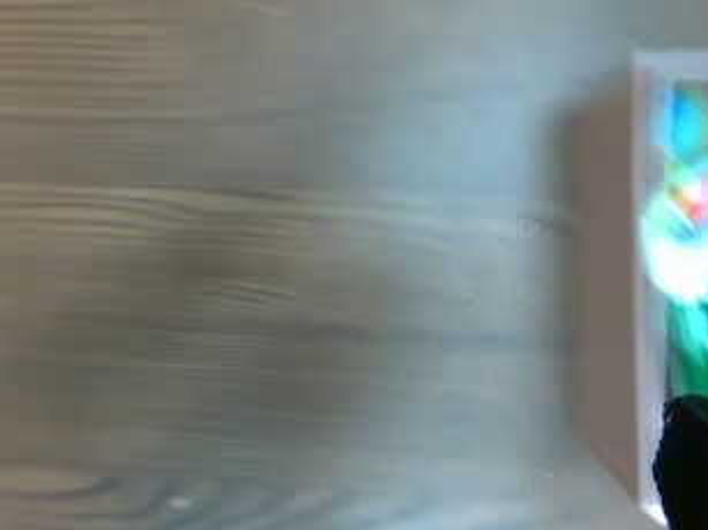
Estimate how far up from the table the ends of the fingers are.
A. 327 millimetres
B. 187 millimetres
A
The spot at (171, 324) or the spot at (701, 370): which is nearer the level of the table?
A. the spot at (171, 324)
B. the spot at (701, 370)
A
